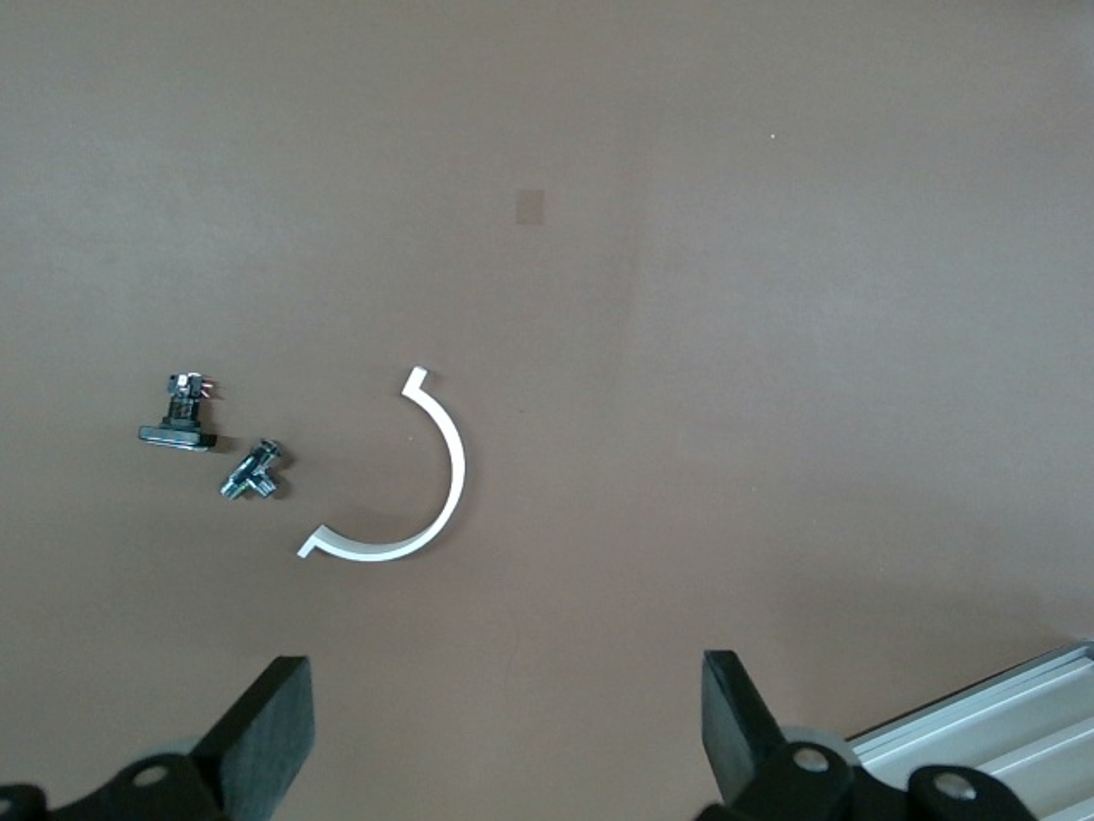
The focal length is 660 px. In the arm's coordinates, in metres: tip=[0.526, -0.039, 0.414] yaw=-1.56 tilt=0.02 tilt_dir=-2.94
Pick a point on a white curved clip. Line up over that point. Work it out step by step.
White curved clip: at (359, 551)
Spot straight below the gripper: (539, 438)
Offset right in the image ≈ -0.159 m
Offset up in the image ≈ -0.095 m
Image right, in the arm's axes = (cos(yaw), sin(yaw)) = (cos(-1.56), sin(-1.56)) = (0.011, -1.000)
Image up, in the arm's axes = (-sin(yaw), cos(yaw)) = (1.000, 0.011)
Move = offset right · image right + offset up · image up = -0.159 · (0.011, -1.000) + (-0.095) · (1.000, 0.011) = (-0.097, 0.158) m
Target = tip + move = (0.526, -0.039) + (-0.097, 0.158) = (0.429, 0.119) m
Length of the move = √((-0.097)² + 0.158²) = 0.185 m
Already lined up (within 0.02 m)? 0.185 ≥ 0.02, so no
